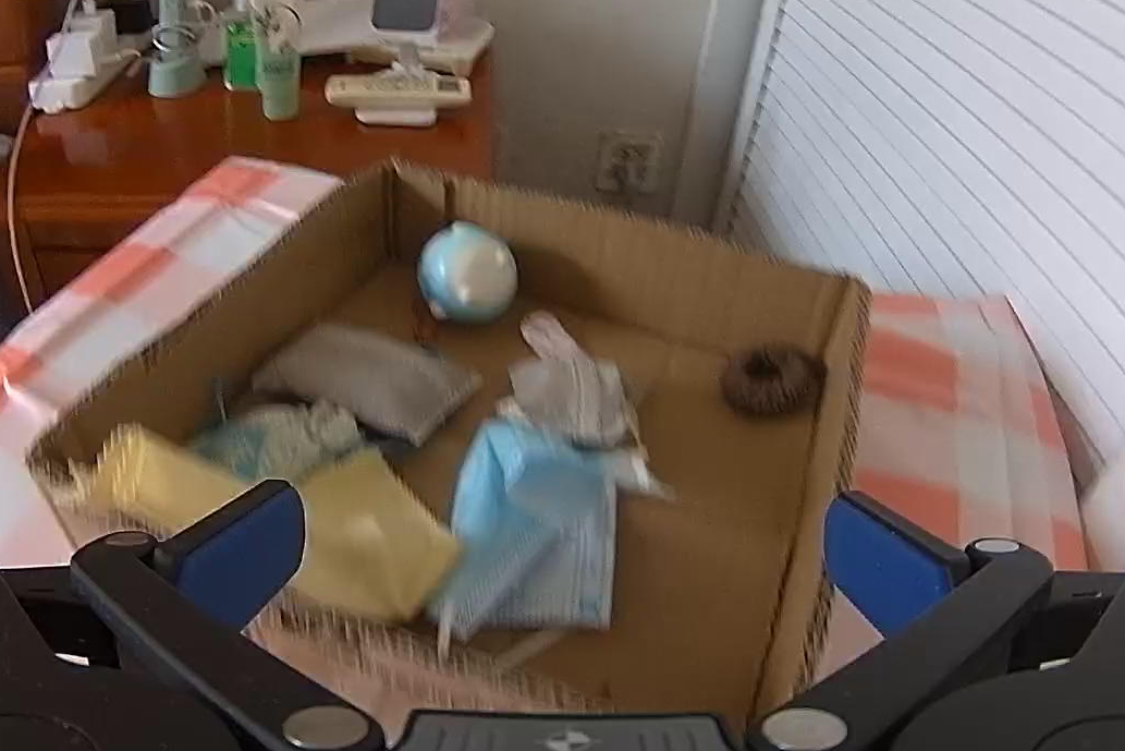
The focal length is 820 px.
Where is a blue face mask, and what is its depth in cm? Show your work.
Location: (537, 504)
Edges: (452, 528), (615, 539)
Size in the image = √((615 − 452)² + (539 − 528)²) = 163 px
True size ≈ 5.8 cm
Distance from the camera = focal length × true size / size in the image = 820 × 5.8 / 163 = 29.2 cm
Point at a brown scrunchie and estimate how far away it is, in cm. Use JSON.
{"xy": [772, 376], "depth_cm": 37.6}
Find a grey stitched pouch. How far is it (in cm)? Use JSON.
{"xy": [391, 386], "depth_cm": 32.4}
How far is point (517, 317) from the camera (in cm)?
40.7
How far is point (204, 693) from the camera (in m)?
0.063
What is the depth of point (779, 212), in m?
0.909
